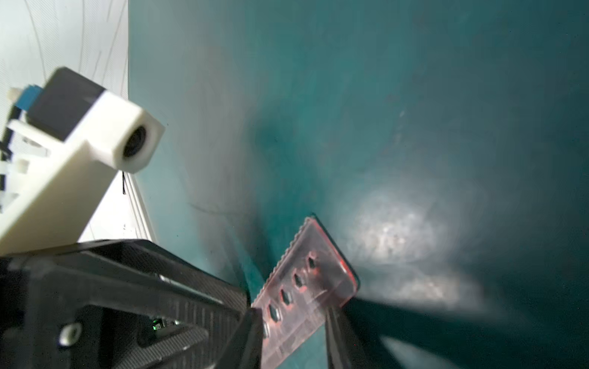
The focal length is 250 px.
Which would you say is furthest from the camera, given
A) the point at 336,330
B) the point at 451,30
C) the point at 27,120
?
the point at 27,120

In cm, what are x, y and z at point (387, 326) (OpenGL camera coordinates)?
(3.1, -4.4, -8.6)

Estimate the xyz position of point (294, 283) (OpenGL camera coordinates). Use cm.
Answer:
(0.0, -4.3, -11.8)

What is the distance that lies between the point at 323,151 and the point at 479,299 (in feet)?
0.20

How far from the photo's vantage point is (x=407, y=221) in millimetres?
78

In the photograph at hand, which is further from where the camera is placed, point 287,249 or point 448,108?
point 287,249

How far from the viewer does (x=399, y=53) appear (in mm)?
73

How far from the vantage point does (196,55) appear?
0.558 feet

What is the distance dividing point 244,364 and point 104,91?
11.8 cm

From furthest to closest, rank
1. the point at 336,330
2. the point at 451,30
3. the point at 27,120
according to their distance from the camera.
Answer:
the point at 27,120
the point at 336,330
the point at 451,30

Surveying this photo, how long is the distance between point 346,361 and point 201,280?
87 millimetres

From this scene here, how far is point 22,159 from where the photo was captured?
0.361 ft

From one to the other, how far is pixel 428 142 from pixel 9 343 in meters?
0.14

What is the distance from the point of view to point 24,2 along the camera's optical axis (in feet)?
0.90

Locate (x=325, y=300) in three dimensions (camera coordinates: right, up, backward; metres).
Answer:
(0.013, -0.044, -0.104)

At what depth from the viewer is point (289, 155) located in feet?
0.37

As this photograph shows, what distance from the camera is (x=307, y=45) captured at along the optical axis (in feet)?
0.32

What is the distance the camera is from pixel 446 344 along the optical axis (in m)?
0.07

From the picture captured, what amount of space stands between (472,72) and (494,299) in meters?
0.05

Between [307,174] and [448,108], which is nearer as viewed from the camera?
[448,108]

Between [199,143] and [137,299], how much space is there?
4.39 inches

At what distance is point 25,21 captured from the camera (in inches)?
11.20

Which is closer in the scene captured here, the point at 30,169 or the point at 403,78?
the point at 403,78
